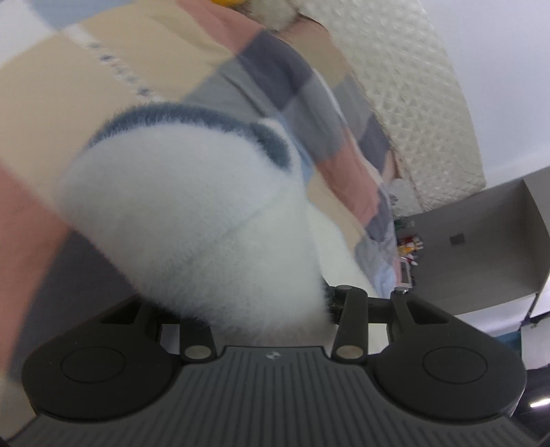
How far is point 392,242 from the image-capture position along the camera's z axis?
88.6cm

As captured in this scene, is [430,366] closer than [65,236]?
Yes

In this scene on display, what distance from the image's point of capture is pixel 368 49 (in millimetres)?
674

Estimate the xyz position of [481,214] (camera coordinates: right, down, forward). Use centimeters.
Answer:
(109.4, -0.9, 104.0)

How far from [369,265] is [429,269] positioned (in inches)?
34.23

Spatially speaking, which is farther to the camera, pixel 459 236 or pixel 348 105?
pixel 459 236

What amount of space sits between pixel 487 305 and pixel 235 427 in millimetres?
1469

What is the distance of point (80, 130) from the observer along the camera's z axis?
0.239 meters

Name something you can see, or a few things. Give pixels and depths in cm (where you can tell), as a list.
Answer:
- patchwork bedspread [285,78]: 52.8 cm
- cream quilted headboard [413,85]: 72.2 cm
- fluffy white garment [193,219]

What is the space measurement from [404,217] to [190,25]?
4.009 ft

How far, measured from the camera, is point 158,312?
0.081 metres

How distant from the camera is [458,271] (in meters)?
1.164

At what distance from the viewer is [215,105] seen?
0.430 meters

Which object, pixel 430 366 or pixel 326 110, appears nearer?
pixel 430 366

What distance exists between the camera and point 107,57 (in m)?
0.277

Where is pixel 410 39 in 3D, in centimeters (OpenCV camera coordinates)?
(44.6, -57.9, 60.9)

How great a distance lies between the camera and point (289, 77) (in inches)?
20.79

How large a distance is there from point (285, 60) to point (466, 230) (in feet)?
4.287
